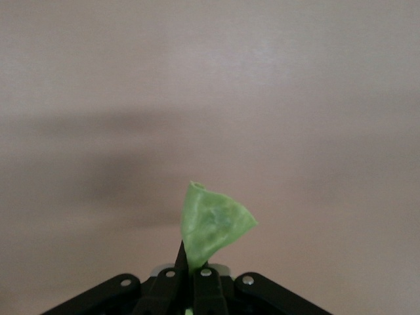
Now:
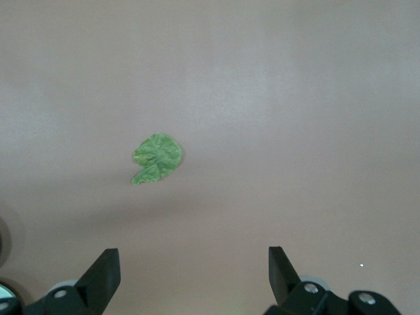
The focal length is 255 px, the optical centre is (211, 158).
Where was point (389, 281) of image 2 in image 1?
out of view
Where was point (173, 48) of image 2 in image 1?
out of view
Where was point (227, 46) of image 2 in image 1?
out of view
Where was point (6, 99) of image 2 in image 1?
out of view
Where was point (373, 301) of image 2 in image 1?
on the gripper
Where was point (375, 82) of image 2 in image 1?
out of view
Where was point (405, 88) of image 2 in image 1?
out of view
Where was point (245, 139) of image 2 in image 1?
[350, 106]
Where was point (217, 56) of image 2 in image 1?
out of view
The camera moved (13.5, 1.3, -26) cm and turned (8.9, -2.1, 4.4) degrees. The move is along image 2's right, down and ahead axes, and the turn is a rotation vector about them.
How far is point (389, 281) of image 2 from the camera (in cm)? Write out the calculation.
Same point in image 1: out of view, so can't triangulate
Depth by eye ≈ 71.6 cm
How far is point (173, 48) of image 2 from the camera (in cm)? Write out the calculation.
Same point in image 1: out of view, so can't triangulate
Depth by eye ≈ 60.7 cm
